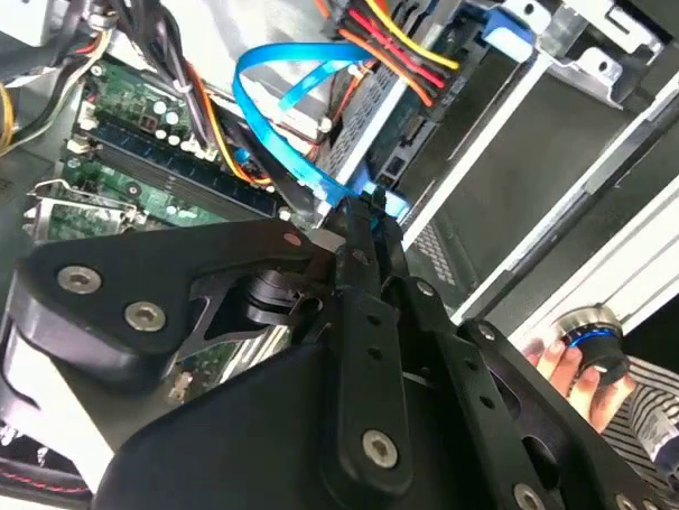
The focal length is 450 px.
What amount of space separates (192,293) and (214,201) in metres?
0.254

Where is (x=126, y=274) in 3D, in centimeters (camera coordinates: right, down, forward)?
(-3.6, 0.3, 7.5)

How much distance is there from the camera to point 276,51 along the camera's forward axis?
0.618ft

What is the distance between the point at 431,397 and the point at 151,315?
0.055 m

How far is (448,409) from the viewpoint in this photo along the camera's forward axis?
0.084 metres

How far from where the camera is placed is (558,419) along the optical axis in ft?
0.313

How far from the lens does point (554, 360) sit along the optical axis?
1.431ft

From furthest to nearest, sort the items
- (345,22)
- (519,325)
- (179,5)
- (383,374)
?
(179,5)
(519,325)
(345,22)
(383,374)

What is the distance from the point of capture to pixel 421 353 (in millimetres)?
103

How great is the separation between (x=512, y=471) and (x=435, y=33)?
0.479ft

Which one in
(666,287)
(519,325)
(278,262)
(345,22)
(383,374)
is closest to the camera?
(383,374)

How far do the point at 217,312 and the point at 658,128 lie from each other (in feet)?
0.543

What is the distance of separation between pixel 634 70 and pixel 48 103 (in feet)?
1.069

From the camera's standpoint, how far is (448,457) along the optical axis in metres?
0.076

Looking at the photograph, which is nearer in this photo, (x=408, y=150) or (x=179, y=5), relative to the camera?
(x=408, y=150)

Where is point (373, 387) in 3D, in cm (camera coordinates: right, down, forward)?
(0.6, 2.2, 7.3)

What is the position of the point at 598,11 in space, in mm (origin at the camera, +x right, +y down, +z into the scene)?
(82, -77, 140)

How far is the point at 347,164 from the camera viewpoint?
7.46 inches

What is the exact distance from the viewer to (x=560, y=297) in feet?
1.429

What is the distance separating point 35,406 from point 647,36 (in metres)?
0.192

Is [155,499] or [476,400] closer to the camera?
[155,499]

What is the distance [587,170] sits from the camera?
0.173 meters

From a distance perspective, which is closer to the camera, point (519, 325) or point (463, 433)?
point (463, 433)
